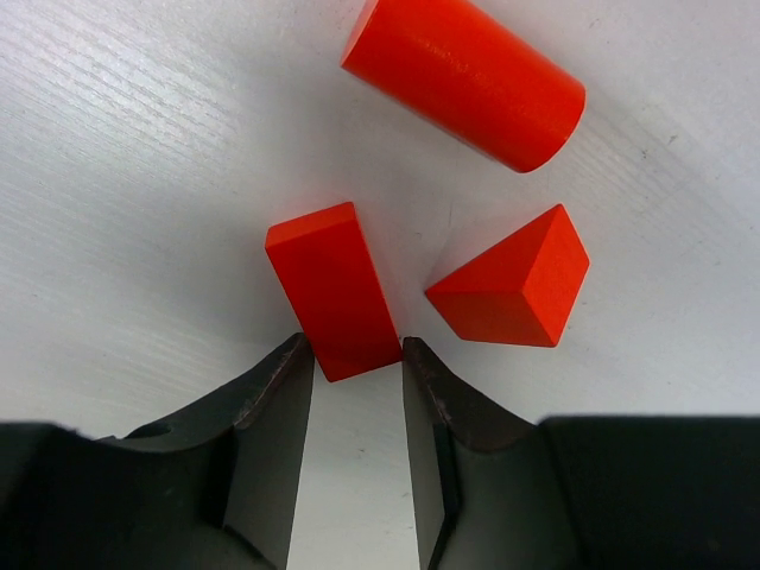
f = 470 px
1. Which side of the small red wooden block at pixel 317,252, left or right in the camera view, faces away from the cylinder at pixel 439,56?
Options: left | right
left
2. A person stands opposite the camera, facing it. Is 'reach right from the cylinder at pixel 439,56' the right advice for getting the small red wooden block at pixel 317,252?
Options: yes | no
yes
